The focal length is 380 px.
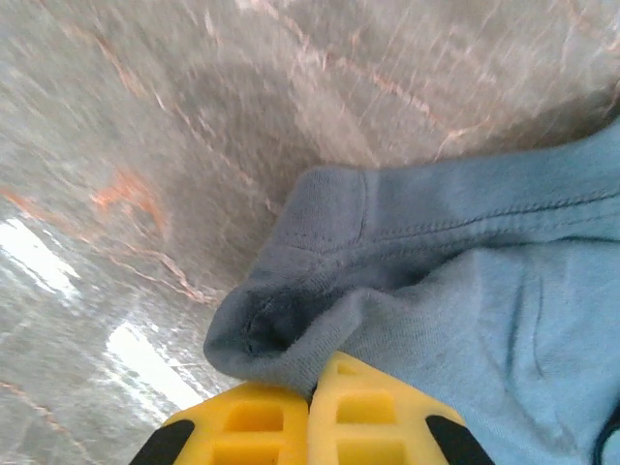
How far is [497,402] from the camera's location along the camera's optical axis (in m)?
0.125

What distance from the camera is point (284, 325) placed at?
0.104 metres

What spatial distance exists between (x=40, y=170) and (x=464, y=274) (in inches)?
4.43

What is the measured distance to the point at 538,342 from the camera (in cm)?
12.2

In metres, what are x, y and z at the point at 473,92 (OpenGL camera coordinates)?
(0.045, 0.038, -0.102)

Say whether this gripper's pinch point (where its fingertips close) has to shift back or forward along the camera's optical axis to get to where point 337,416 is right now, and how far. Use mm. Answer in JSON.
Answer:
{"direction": "back", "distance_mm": 25}

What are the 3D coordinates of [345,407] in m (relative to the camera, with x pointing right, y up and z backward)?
(0.008, -0.033, -0.071)

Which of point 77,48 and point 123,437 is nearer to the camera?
point 77,48

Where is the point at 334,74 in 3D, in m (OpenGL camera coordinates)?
(0.007, 0.040, -0.095)

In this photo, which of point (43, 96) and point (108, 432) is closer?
point (43, 96)

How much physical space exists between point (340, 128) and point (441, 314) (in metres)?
0.058

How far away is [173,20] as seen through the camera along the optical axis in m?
0.086

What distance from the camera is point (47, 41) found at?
83 millimetres

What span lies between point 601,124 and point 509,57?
0.122 feet

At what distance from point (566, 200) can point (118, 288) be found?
0.420ft

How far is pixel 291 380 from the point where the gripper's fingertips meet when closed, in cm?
1.6

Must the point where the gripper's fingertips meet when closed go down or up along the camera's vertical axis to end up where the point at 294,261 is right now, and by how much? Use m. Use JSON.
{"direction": "up", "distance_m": 0.027}

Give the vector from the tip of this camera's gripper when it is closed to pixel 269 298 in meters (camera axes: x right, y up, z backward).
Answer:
(-0.011, 0.017, -0.008)

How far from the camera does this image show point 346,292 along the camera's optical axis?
0.347 ft

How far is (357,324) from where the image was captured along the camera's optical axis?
3.77 inches

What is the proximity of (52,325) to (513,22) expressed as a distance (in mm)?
146

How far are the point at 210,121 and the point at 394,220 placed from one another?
5.5 cm

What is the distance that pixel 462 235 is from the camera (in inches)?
4.22

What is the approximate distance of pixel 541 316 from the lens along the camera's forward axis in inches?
4.65
